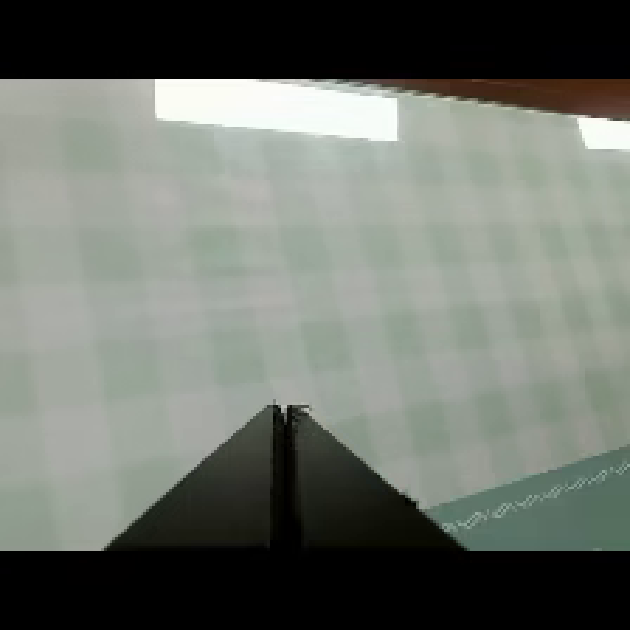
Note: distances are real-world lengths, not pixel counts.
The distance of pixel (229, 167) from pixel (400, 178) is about 0.17 m.
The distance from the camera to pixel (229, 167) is 0.51 m.
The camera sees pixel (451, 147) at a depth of 0.64 m.
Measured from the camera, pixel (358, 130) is 0.59 m away.
